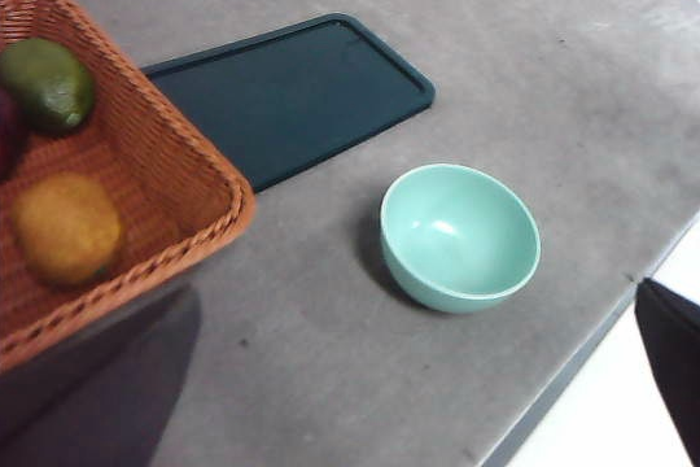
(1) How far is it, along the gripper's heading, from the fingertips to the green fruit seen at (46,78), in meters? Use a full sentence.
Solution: Looking down the gripper's axis, the fingertips are behind the green fruit seen at (46,78) by 0.297 m.
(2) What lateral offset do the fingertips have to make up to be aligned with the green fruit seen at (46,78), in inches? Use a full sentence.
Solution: Lining my fingers up with the green fruit seen at (46,78) takes a sideways move of 10.2 in left.
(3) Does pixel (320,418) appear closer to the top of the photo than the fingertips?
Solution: No.
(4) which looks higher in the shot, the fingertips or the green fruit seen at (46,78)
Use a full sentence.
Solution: The green fruit seen at (46,78) is higher in the shot.
